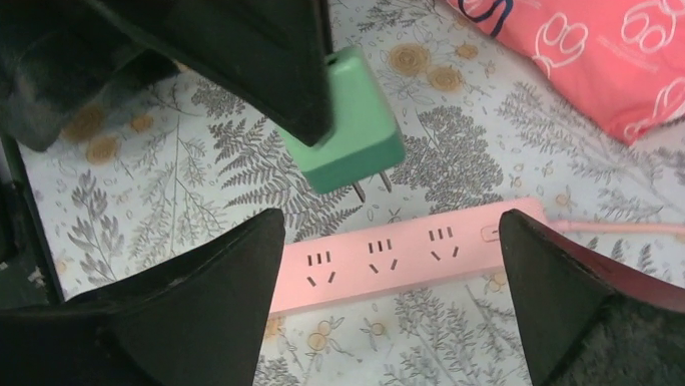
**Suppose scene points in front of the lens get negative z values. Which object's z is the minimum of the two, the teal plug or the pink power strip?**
the pink power strip

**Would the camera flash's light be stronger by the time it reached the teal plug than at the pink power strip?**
yes

